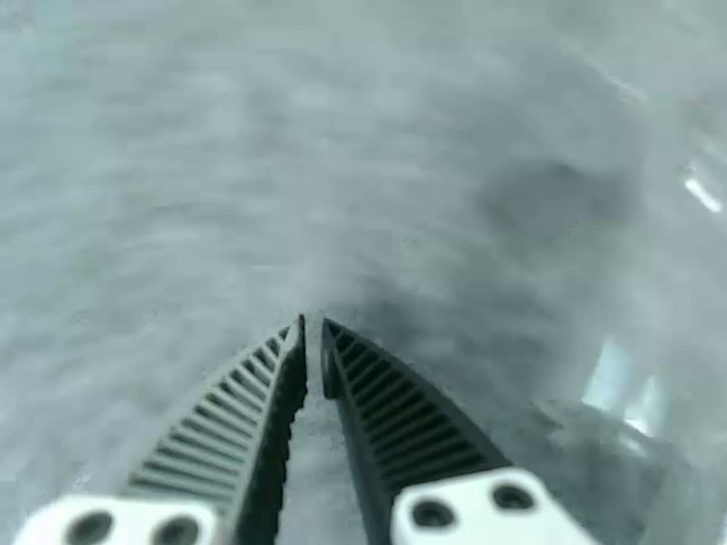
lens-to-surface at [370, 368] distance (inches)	4.4
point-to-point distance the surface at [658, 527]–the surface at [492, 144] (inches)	5.2
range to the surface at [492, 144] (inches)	7.2
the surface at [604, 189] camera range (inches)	7.1
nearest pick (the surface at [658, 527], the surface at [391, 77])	surface at [658, 527]
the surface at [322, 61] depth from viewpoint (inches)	7.5
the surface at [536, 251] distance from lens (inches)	6.8
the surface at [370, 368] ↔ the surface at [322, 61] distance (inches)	5.1
